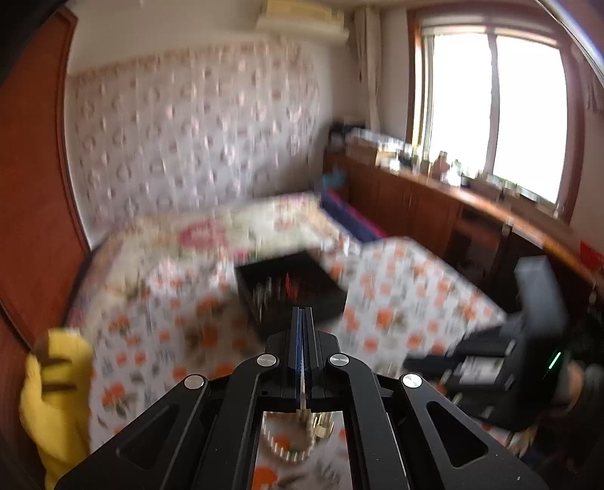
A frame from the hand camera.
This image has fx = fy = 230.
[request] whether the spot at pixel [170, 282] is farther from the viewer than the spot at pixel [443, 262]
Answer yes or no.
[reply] No.
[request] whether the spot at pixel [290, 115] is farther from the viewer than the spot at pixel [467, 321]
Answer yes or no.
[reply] Yes.
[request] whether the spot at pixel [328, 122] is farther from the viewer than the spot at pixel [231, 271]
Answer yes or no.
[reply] Yes.
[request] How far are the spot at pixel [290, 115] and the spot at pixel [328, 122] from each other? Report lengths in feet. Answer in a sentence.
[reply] Measured in 3D, the distance from the spot at pixel [290, 115] to the spot at pixel [328, 122] is 1.4 feet.
